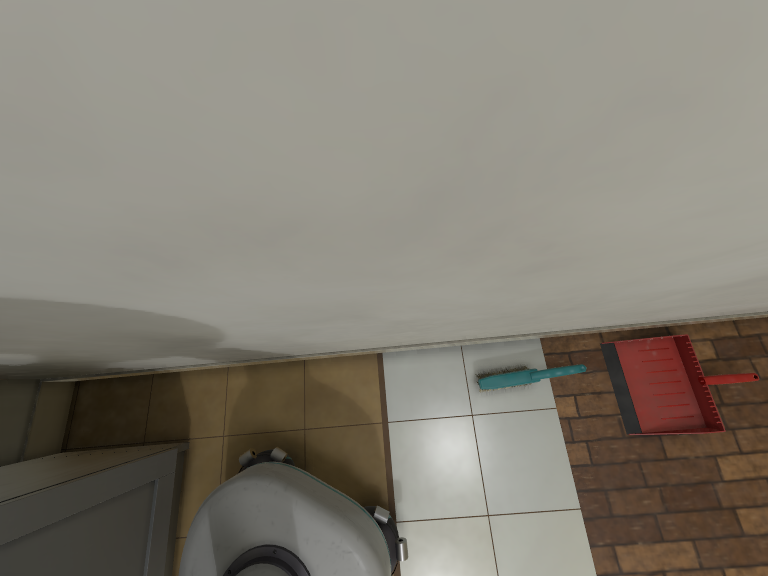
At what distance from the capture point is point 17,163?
96 mm

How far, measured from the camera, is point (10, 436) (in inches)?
29.90

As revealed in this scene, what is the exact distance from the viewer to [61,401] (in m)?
0.87

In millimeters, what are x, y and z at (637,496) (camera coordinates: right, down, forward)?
(644, 530, 740)

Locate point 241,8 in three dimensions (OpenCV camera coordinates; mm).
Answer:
(-30, -59, 62)

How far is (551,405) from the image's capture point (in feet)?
2.67

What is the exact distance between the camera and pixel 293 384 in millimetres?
872

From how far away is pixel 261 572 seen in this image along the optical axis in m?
0.49

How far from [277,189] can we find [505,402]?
2.889ft

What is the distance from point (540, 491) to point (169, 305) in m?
0.93

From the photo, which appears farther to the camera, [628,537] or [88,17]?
[628,537]

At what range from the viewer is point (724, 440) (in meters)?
0.76

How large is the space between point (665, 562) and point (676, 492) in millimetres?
160

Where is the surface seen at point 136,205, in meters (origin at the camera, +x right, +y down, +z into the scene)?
(-0.104, -0.035, 0.122)

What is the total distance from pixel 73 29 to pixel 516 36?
100 mm

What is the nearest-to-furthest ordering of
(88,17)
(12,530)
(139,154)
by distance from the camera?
(88,17)
(139,154)
(12,530)

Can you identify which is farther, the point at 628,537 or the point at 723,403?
the point at 723,403

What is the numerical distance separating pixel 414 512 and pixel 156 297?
82.4cm

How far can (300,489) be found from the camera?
1.920ft

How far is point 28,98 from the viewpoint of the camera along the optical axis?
76 mm

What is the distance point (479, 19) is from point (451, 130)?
1.26 inches

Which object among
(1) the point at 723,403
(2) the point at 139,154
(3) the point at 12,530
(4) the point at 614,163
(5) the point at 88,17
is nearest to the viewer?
(5) the point at 88,17

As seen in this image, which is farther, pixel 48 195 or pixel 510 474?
pixel 510 474
